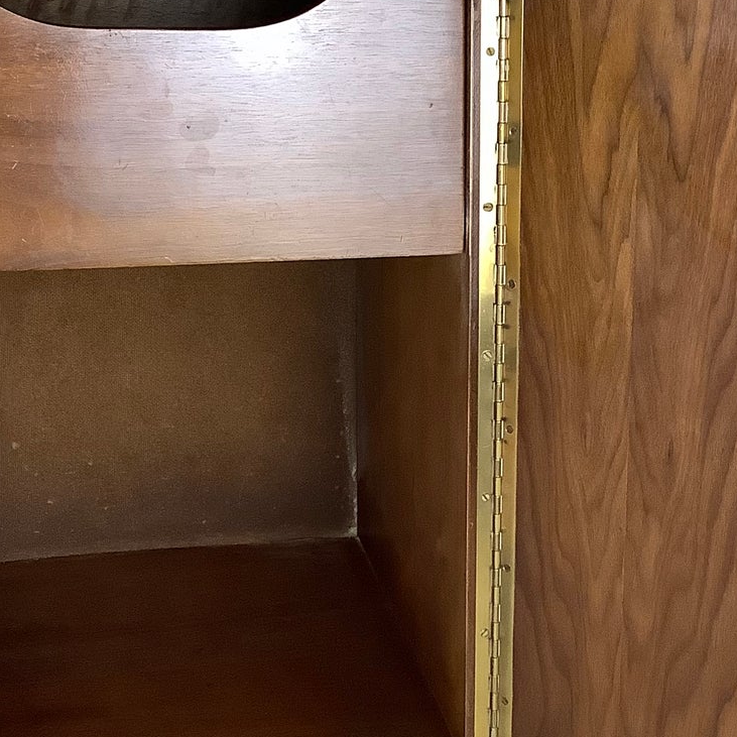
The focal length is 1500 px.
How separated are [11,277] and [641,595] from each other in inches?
28.8

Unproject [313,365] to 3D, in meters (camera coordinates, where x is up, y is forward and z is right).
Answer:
(0.00, 1.49, -0.05)

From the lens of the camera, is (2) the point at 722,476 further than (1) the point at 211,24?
No

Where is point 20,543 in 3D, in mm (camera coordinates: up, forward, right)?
(-171, 1485, -336)

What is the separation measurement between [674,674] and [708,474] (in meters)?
0.14

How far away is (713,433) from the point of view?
0.88 metres

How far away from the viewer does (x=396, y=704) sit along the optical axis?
3.77 ft

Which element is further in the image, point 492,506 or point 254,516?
point 254,516

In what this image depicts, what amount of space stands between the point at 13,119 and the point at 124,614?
1.98 ft

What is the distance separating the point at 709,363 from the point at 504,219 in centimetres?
16

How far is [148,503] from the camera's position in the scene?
1.50 m

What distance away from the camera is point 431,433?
1138 mm

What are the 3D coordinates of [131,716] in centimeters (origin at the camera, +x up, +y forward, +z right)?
(-26, 114, -18)

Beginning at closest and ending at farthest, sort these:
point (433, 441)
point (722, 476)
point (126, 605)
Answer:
point (722, 476), point (433, 441), point (126, 605)

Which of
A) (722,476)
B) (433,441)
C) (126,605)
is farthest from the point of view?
(126,605)

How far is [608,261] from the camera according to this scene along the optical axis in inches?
35.7

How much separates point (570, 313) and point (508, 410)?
0.08 metres

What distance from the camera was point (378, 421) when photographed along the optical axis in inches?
54.0

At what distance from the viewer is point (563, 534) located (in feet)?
3.17

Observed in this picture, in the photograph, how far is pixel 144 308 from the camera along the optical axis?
4.72 ft

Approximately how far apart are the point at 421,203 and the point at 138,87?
0.18 meters

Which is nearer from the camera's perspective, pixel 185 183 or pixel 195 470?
pixel 185 183

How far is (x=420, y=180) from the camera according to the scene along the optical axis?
3.02 ft
